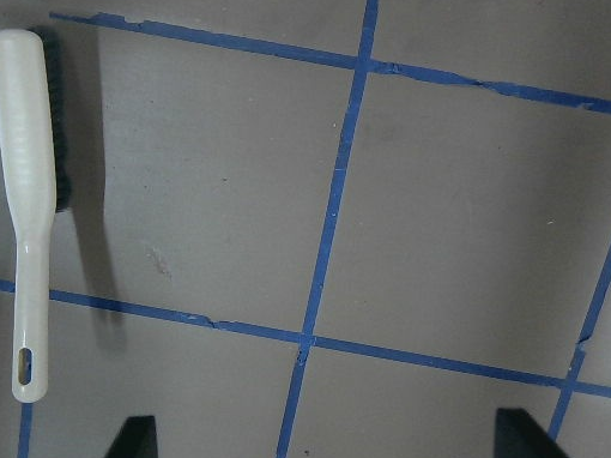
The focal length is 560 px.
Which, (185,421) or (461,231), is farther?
(185,421)

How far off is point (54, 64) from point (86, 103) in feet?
0.13

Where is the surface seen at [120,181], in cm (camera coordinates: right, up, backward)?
(-15.7, 4.0, -46.5)

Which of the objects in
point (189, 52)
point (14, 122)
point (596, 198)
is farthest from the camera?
point (596, 198)

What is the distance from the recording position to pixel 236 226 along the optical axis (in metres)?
0.47

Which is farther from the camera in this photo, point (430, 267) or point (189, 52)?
point (430, 267)

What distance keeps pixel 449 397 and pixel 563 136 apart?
24.8cm

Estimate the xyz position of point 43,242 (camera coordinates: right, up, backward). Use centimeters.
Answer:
(-20.6, -1.1, -43.0)

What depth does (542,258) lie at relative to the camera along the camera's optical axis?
48.2cm

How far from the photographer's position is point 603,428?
52.3 cm

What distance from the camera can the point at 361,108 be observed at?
0.45 m

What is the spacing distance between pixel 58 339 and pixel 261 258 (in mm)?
205

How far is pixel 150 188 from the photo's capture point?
1.531 feet

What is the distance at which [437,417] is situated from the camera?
1.709 ft

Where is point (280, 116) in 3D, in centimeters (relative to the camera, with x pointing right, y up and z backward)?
(-2.0, 9.1, -45.1)

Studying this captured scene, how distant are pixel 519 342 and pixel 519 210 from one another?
12.0cm

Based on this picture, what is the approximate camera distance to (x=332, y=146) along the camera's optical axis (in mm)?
458

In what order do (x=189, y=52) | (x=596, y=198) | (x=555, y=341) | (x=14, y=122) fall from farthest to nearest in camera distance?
1. (x=555, y=341)
2. (x=596, y=198)
3. (x=189, y=52)
4. (x=14, y=122)

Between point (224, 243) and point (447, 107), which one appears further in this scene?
point (224, 243)

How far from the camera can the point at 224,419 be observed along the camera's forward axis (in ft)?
1.71

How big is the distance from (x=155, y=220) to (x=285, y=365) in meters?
0.18

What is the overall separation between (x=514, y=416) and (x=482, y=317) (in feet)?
1.22

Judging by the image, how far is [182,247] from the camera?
480 mm
